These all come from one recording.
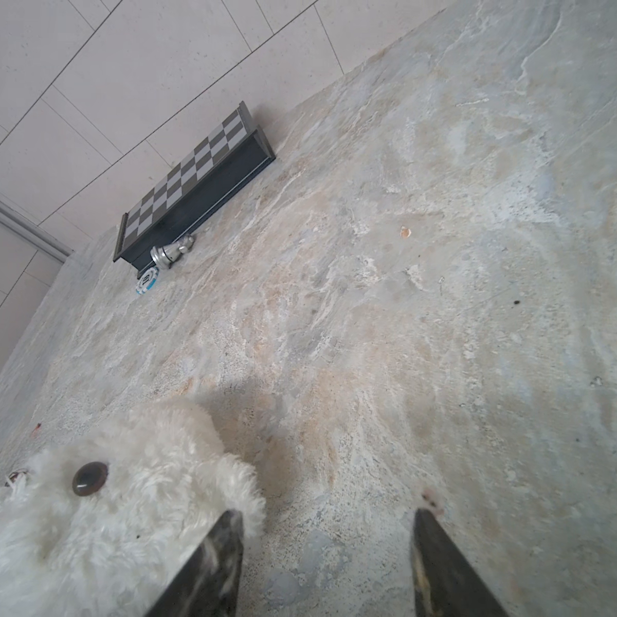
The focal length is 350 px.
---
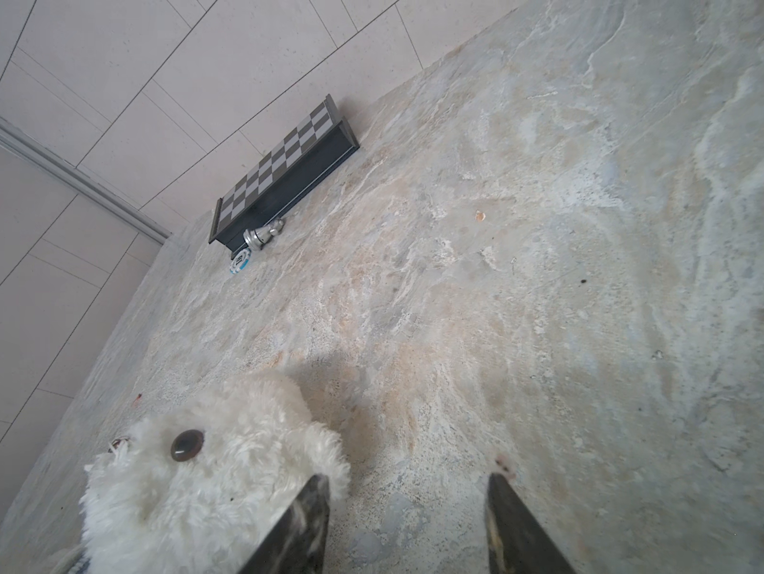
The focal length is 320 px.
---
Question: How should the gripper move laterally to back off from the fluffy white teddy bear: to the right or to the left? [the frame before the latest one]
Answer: Right

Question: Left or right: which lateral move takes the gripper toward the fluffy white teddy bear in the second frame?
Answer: Left

